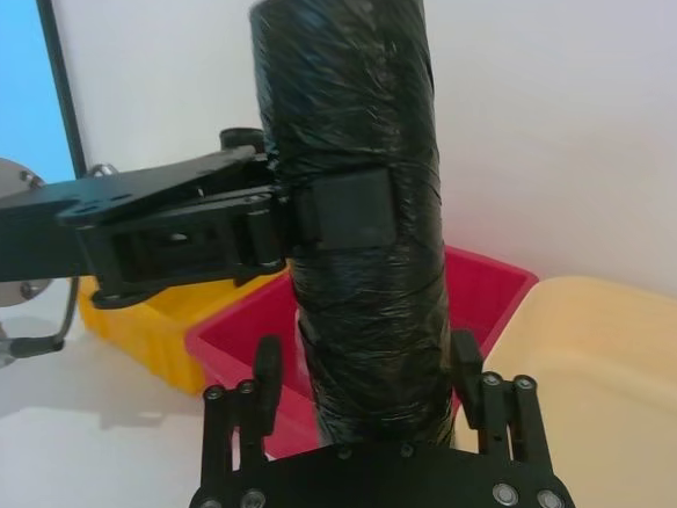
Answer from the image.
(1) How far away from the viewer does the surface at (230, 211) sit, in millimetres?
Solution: 106
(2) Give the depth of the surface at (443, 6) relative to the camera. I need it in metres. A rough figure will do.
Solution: 0.41
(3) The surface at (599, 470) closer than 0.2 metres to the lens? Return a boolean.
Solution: False
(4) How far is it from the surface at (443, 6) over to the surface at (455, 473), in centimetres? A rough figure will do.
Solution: 42
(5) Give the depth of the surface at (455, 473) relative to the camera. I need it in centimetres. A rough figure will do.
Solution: 11
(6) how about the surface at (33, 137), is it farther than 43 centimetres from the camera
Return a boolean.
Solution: True
